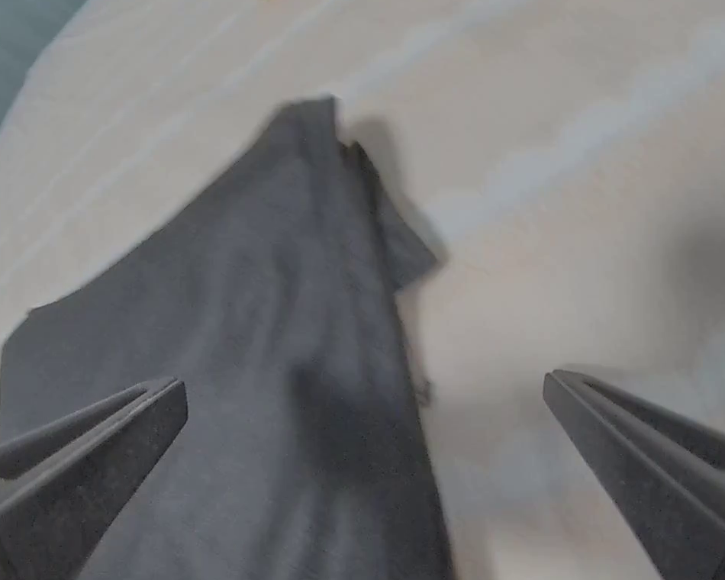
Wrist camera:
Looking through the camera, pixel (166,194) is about 9 inches away.
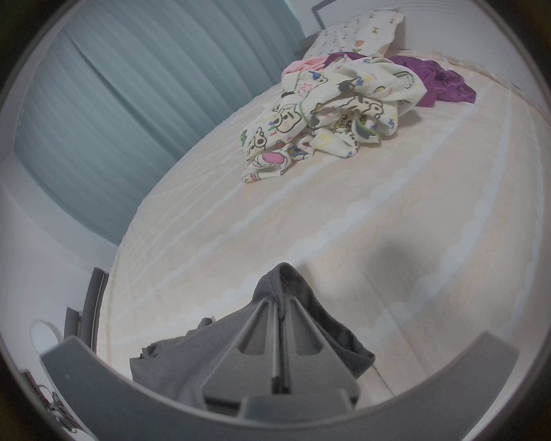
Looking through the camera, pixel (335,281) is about 4 inches away.
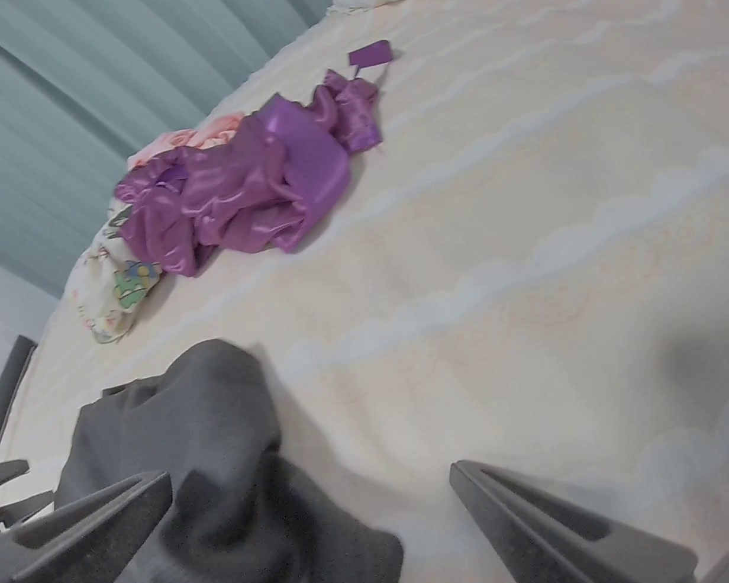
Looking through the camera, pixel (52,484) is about 8 inches away.
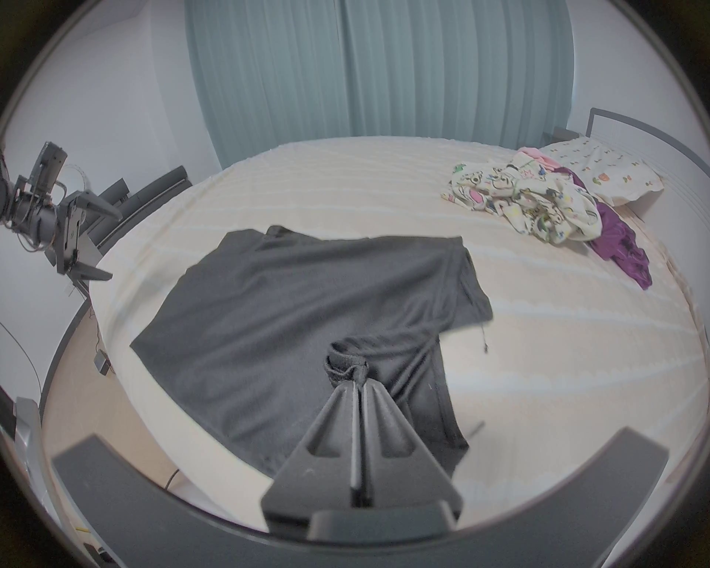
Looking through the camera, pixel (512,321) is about 6 inches away.
